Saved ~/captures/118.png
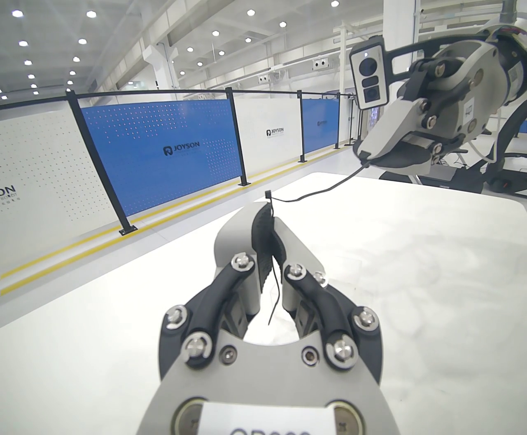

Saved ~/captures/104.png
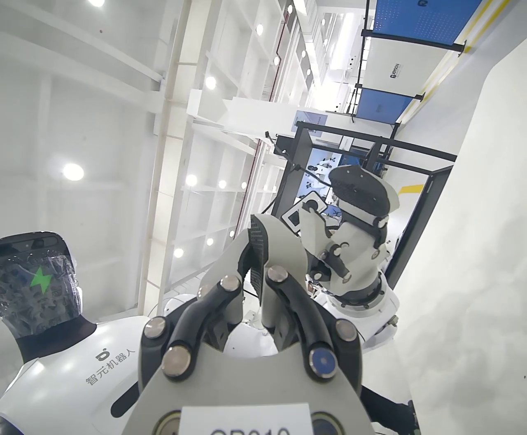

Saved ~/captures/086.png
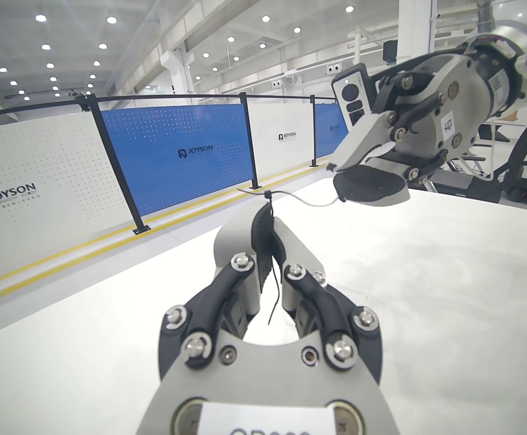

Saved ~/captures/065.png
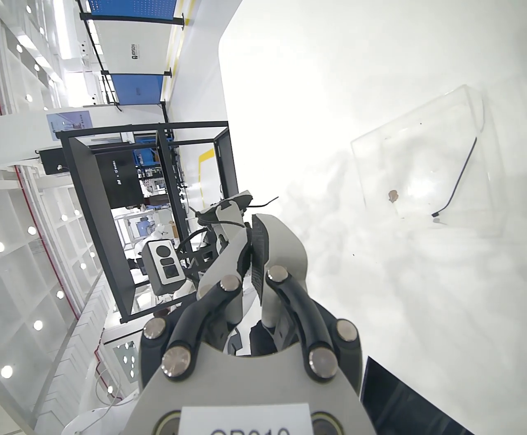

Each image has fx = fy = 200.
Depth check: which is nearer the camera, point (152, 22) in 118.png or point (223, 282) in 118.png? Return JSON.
{"value": "point (223, 282) in 118.png"}
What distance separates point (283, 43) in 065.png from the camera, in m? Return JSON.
{"value_m": 0.29}
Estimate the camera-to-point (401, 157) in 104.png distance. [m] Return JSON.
{"value_m": 2.45}
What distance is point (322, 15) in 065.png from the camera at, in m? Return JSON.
{"value_m": 0.22}
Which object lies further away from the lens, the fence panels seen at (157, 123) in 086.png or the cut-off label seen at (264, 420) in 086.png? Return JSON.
{"value": "fence panels"}
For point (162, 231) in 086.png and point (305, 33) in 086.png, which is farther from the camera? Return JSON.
{"value": "point (305, 33) in 086.png"}
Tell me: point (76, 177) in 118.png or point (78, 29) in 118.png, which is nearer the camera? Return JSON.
{"value": "point (76, 177) in 118.png"}
